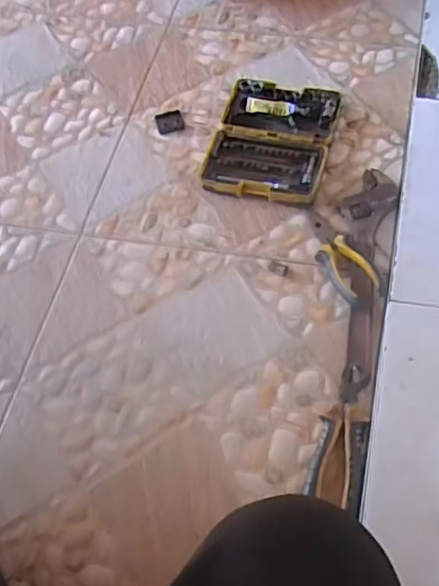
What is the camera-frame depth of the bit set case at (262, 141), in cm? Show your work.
Edge pixels: (214, 134), (328, 153)
Physical span parallel to the image plane ~ 15.4 cm
Span in pixels = sqrt((328 - 214)**2 + (153 - 134)**2) = 116 px
Focal length ~ 630 px
Distance = focal length * physical span / span in pixels = 630 * 15.4 / 116 = 83.6 cm
